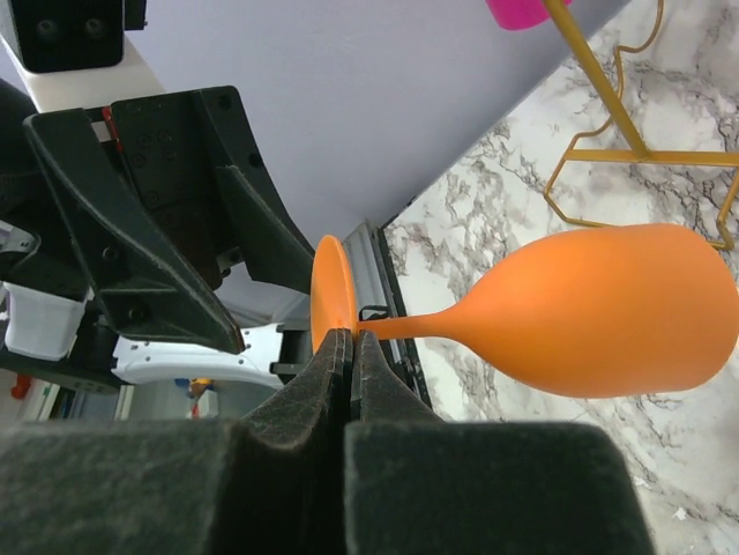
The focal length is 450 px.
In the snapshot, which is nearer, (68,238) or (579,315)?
(579,315)

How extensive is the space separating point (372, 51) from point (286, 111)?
0.450 feet

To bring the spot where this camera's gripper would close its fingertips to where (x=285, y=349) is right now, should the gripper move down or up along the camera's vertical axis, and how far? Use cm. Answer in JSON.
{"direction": "down", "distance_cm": 5.5}

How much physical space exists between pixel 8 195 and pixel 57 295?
12.1cm

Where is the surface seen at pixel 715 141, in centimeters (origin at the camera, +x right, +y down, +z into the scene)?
(29.9, -12.2, 39.1)

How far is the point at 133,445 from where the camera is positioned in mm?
32

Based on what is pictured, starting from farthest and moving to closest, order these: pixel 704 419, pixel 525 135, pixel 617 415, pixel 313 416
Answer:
pixel 525 135
pixel 617 415
pixel 704 419
pixel 313 416

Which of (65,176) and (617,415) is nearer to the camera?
(65,176)

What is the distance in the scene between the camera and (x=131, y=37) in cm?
51.8

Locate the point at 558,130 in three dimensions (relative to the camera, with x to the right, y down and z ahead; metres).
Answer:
(0.219, -0.178, 0.531)

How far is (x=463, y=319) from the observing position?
16.0 centimetres

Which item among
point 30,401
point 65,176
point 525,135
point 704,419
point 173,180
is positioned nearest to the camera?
point 65,176

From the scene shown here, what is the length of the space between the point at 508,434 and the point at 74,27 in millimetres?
238

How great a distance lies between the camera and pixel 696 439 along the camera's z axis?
0.32 metres

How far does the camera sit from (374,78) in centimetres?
59.5

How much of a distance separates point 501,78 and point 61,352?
2.064ft

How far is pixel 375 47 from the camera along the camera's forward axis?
1.865 feet

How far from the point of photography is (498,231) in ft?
1.77

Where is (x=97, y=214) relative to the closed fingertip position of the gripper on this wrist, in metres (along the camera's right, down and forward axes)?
(-0.101, -0.045, 0.025)

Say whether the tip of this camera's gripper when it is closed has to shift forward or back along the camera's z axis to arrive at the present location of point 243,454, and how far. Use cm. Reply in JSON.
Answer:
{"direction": "back", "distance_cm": 11.1}

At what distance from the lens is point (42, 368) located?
0.47 metres

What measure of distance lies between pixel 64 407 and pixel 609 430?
2218mm

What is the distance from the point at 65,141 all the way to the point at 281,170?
0.51 m

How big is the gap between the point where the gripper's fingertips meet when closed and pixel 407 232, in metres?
0.53

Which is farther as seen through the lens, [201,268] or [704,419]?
[704,419]

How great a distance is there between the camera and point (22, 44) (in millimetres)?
182

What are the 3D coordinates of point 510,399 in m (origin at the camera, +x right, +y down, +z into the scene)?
(0.134, 0.116, 0.440)
